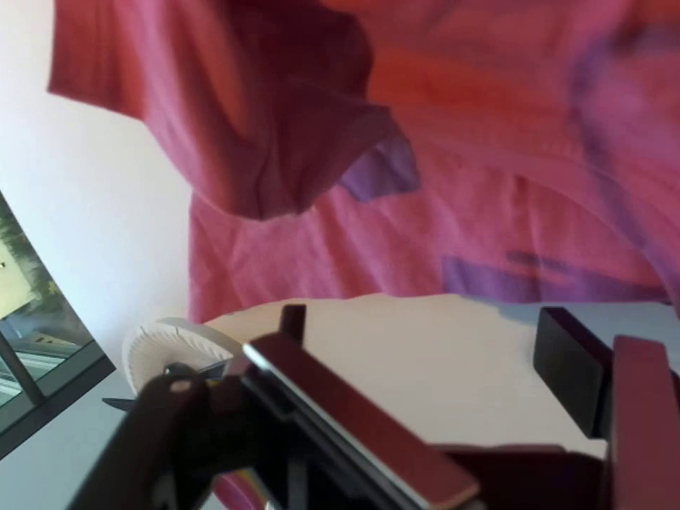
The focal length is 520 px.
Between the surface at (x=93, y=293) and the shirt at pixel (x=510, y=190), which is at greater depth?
the surface at (x=93, y=293)
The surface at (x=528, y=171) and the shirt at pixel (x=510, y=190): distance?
0.5 inches
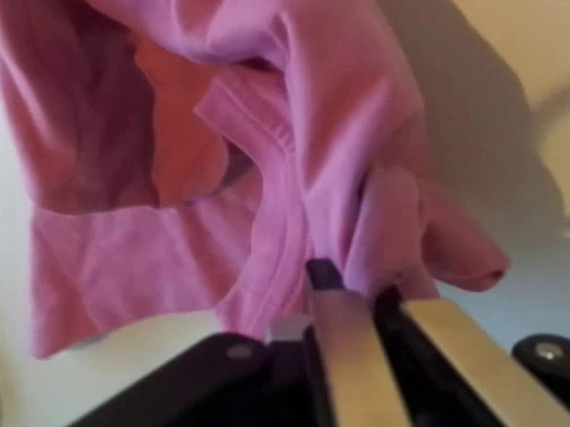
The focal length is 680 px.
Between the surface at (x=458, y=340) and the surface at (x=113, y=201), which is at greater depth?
the surface at (x=113, y=201)
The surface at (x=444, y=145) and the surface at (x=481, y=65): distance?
1.1 inches
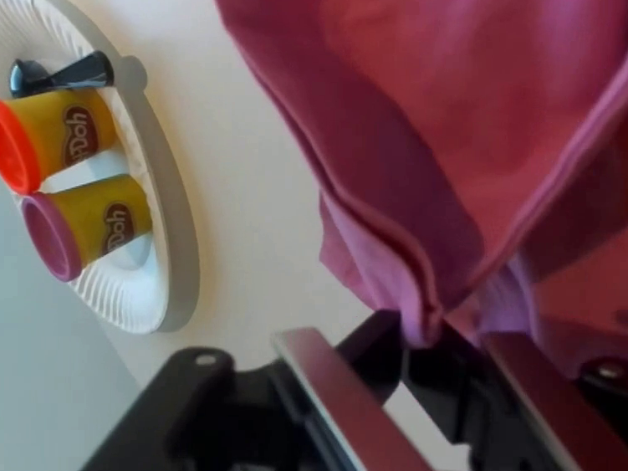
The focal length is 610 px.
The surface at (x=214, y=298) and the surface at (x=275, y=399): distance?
9.1 inches
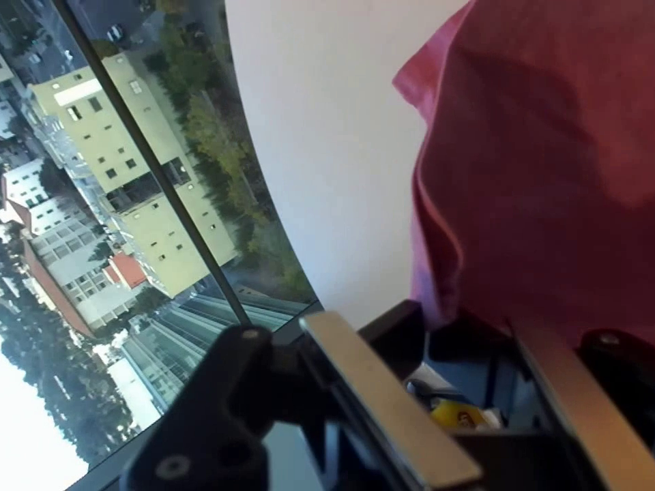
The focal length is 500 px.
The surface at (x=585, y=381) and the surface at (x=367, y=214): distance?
14.6 inches
